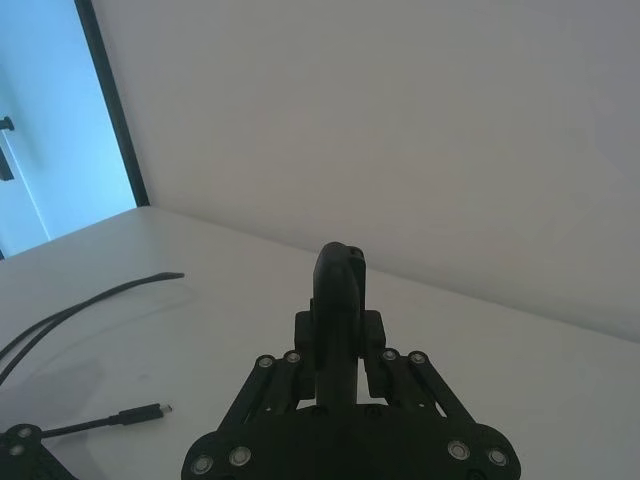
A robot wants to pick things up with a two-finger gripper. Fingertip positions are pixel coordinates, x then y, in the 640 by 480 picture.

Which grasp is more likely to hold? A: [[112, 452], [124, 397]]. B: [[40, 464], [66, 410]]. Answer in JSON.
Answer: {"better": "A", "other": "slips"}

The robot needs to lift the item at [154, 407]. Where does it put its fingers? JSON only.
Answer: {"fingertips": [[107, 439], [120, 406]]}

